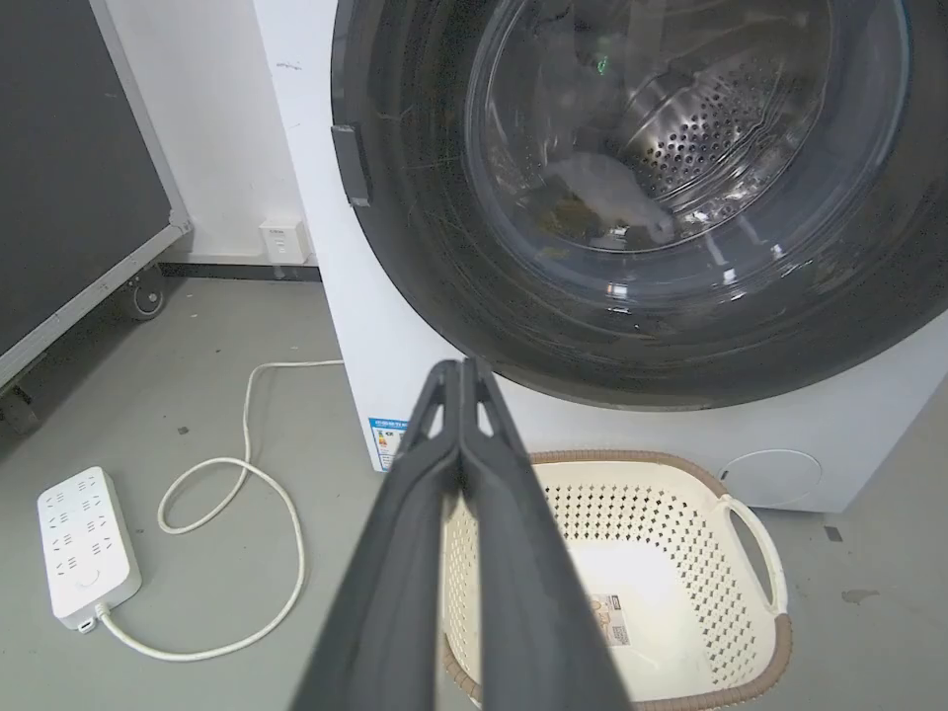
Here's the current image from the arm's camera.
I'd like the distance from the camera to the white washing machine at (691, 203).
Approximately 0.418 metres
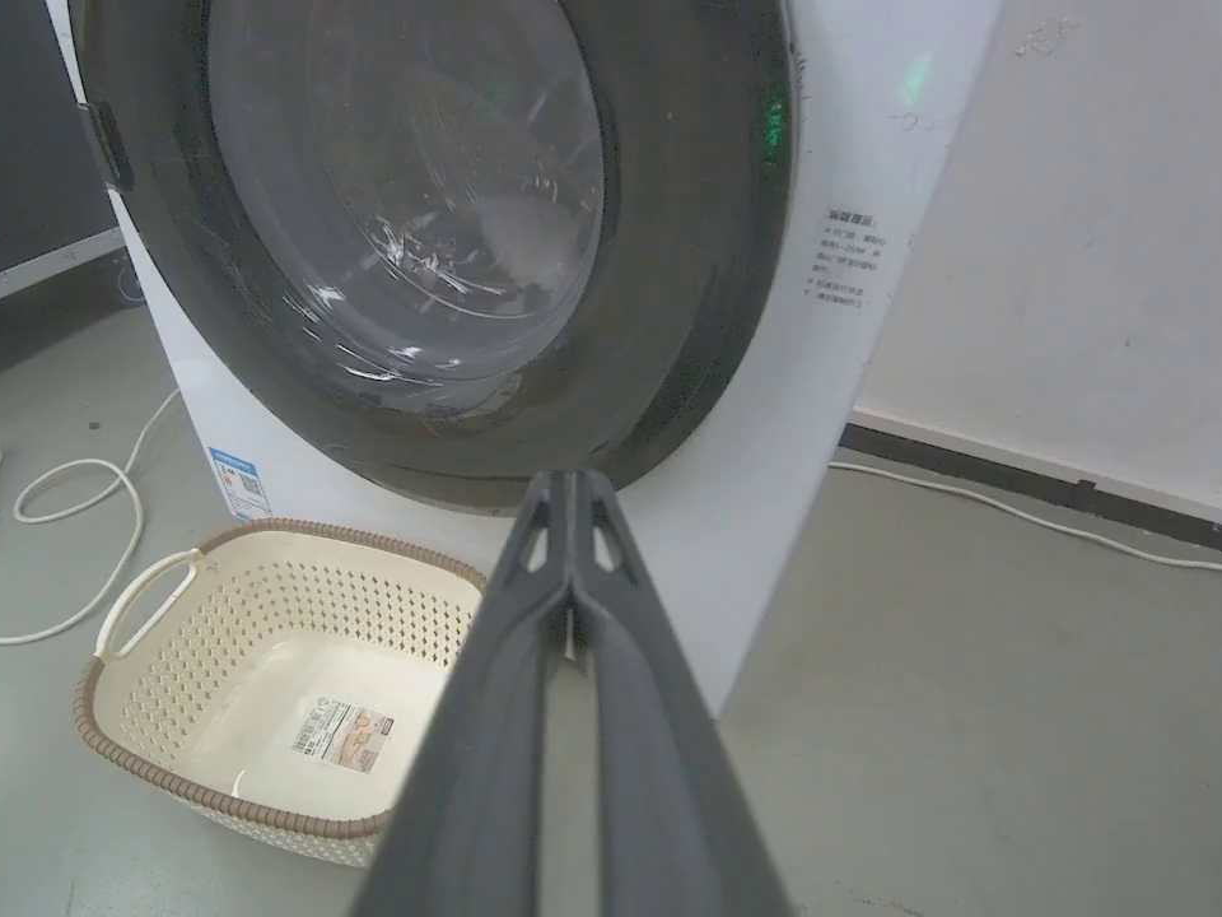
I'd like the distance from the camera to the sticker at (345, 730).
Approximately 0.586 metres
